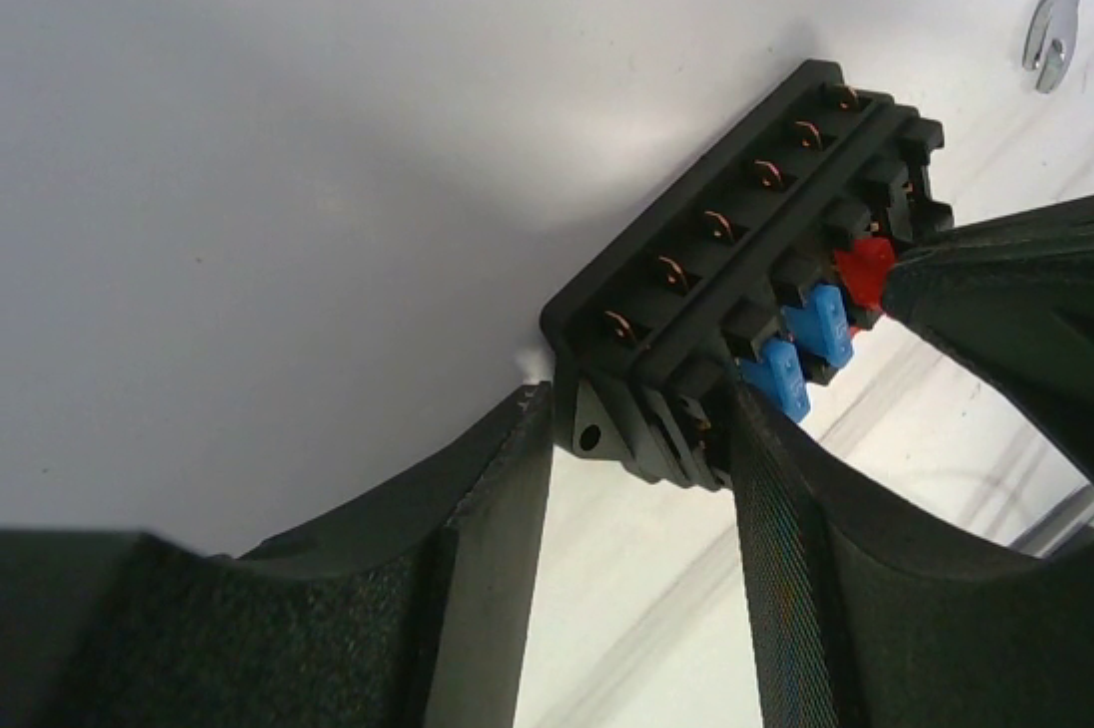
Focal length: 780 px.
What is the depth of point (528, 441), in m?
0.117
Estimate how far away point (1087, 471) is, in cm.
12.8
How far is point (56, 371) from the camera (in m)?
0.095
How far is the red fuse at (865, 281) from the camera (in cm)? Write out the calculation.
True size ≈ 1.4 cm
Edges: (865, 238), (865, 306)
Size in pixels = 306 - 238 = 68 px
Depth = focal length × true size / size in pixels = 780 × 1.4 / 68 = 16.1 cm
